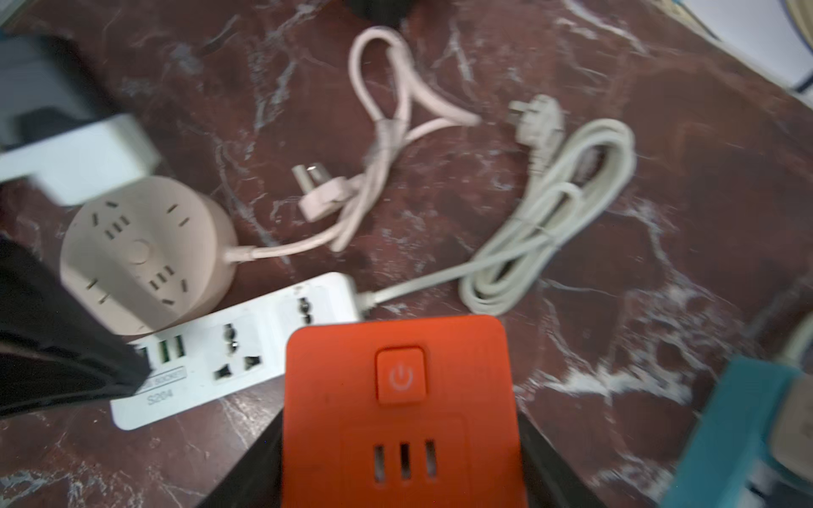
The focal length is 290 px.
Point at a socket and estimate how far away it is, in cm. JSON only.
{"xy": [397, 387], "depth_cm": 7.1}
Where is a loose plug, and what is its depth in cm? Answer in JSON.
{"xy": [322, 197], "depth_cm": 19.0}
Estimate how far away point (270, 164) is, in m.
0.231
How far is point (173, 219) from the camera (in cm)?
19.4
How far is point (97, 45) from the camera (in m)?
0.240
